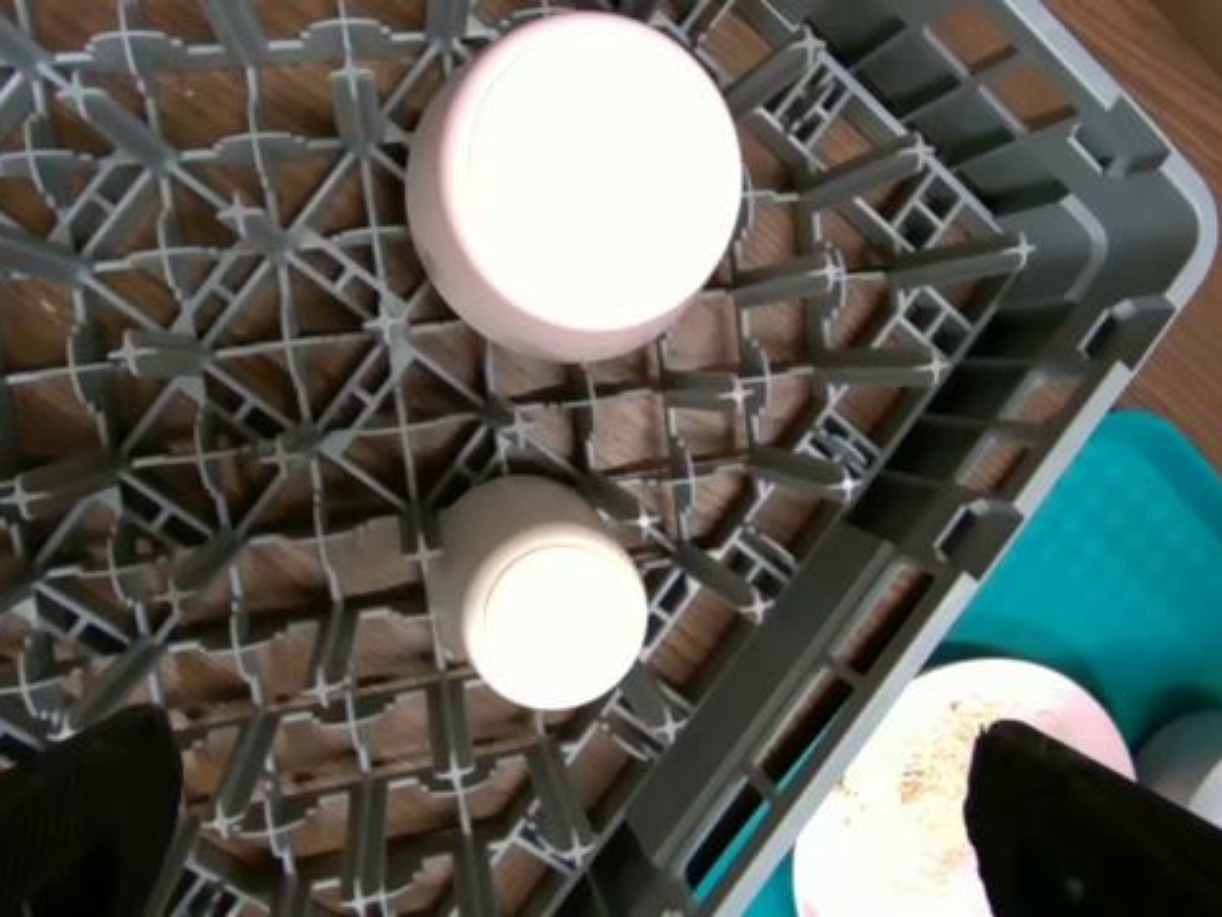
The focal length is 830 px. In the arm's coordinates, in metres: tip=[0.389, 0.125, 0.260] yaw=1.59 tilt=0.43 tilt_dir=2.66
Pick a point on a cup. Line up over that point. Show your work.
Cup: pixel (543, 599)
Spot straight below the gripper: (444, 491)
Offset right in the picture ≈ 0.023 m
Offset up in the picture ≈ -0.019 m
Picture right, in the arm's axes = (cos(yaw), sin(yaw)) = (cos(1.59), sin(1.59)) = (-0.019, 1.000)
Picture up, in the arm's axes = (-sin(yaw), cos(yaw)) = (-1.000, -0.019)
Move = offset right * picture right + offset up * picture up = 0.023 * (-0.019, 1.000) + (-0.019) * (-1.000, -0.019) = (0.019, 0.023) m
New position = tip + move = (0.389, 0.125) + (0.019, 0.023) = (0.408, 0.148) m
Length of the move = sqrt(0.019^2 + 0.023^2) = 0.030 m
Lined up before moving (within 0.02 m)? 0.030 >= 0.02, so no
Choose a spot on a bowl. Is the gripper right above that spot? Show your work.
Bowl: pixel (576, 174)
Spot straight below the gripper: (444, 491)
Offset right in the picture ≈ 0.035 m
Offset up in the picture ≈ 0.107 m
Picture right, in the arm's axes = (cos(yaw), sin(yaw)) = (cos(1.59), sin(1.59)) = (-0.019, 1.000)
Picture up, in the arm's axes = (-sin(yaw), cos(yaw)) = (-1.000, -0.019)
Move = offset right * picture right + offset up * picture up = 0.035 * (-0.019, 1.000) + 0.107 * (-1.000, -0.019) = (-0.108, 0.033) m
New position = tip + move = (0.389, 0.125) + (-0.108, 0.033) = (0.281, 0.158) m
Length of the move = sqrt((-0.108)^2 + 0.033^2) = 0.113 m
Lined up (within 0.02 m)? 0.113 >= 0.02, so no
